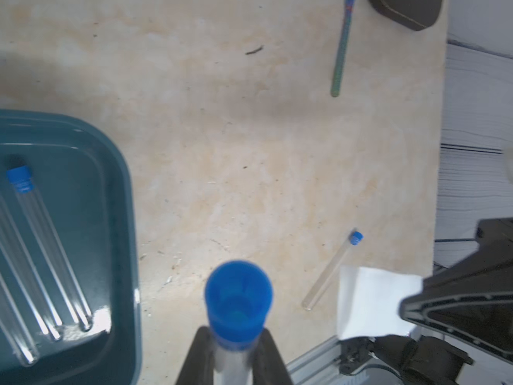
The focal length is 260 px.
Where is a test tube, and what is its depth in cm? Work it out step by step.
Location: (318, 289)
Opposite edges: (304, 308), (358, 231)
Size in the image = √((358 − 304)² + (308 − 231)²) = 94 px
True size ≈ 15.8 cm
Depth = focal length × true size ÷ size in the image = 260 × 15.8 ÷ 94 = 43.7 cm
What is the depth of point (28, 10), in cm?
21.8
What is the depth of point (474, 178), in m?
0.603
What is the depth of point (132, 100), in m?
0.266
